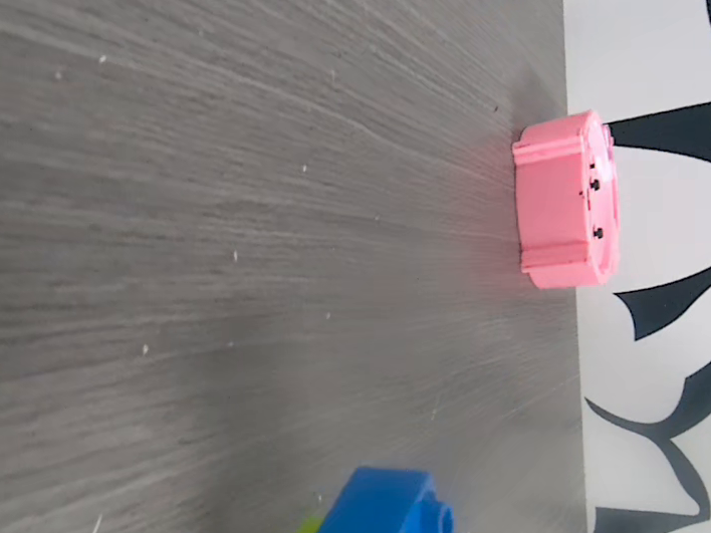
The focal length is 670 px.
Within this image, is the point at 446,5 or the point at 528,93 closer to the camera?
the point at 446,5

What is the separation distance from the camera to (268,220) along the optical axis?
0.20 meters

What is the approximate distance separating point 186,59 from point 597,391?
0.58 m

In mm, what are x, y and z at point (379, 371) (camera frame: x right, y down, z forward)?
(7, 39, 263)

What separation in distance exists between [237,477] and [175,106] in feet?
0.30

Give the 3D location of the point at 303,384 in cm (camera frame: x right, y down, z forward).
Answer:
(-1.7, 3.6, 21.3)

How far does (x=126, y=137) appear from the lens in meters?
0.15

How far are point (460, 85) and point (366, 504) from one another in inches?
10.65

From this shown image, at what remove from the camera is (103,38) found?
152 millimetres

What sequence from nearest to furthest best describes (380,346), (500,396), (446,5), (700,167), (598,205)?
(380,346), (446,5), (500,396), (598,205), (700,167)

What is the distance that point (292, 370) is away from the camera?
208 mm

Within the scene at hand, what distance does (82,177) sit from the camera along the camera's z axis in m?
0.14

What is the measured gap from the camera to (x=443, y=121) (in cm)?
35.0

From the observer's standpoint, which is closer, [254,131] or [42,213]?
[42,213]

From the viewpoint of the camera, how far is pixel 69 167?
0.14 metres

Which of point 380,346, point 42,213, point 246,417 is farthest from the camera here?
point 380,346

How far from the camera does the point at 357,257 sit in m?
0.26

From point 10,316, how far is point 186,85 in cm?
8.0

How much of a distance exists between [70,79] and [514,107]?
372 millimetres

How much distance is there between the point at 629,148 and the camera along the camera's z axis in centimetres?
67.2

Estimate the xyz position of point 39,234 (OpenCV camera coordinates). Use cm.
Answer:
(-6.4, -0.6, 12.9)

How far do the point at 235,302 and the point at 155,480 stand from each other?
0.05m

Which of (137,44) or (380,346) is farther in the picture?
(380,346)
